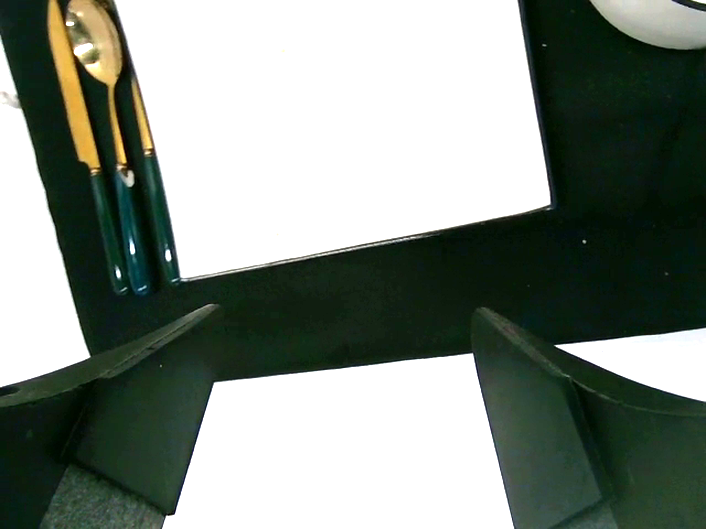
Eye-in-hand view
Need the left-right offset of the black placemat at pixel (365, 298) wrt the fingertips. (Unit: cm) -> 0.7 centimetres right
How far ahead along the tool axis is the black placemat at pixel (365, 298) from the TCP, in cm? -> 6.2 centimetres
